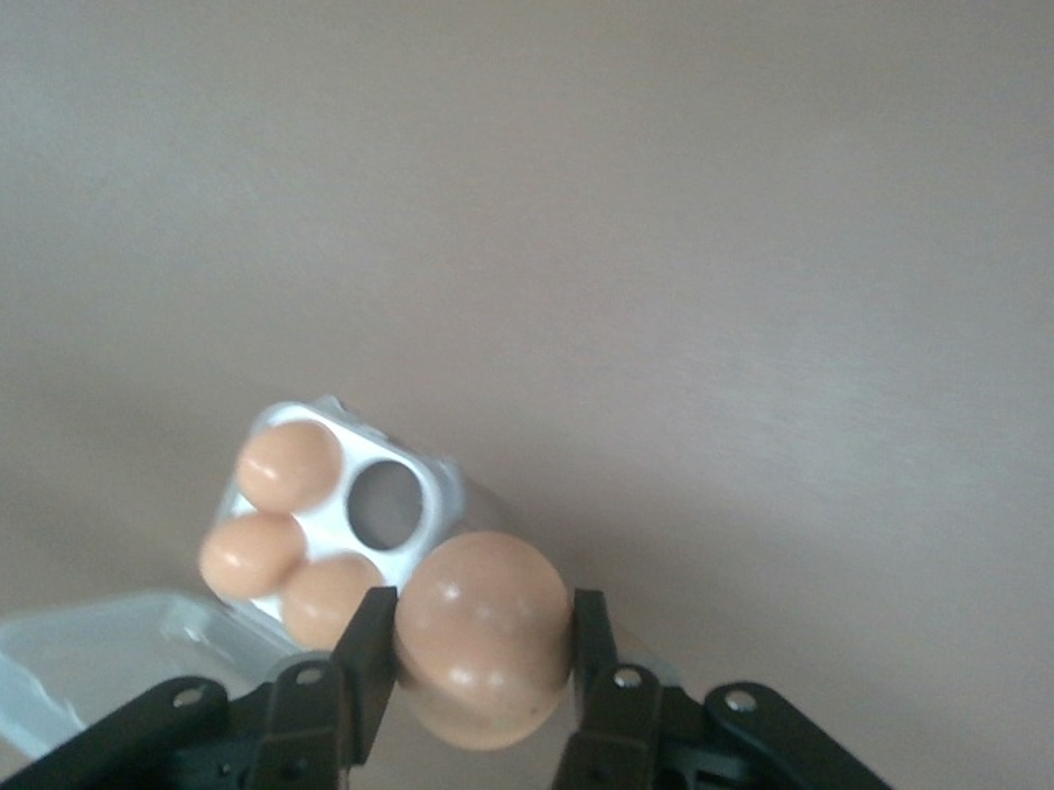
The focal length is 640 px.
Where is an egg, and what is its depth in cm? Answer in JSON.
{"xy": [485, 608], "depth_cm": 13.7}
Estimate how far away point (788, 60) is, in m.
0.283
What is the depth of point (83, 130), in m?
0.386
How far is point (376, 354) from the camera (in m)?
0.324
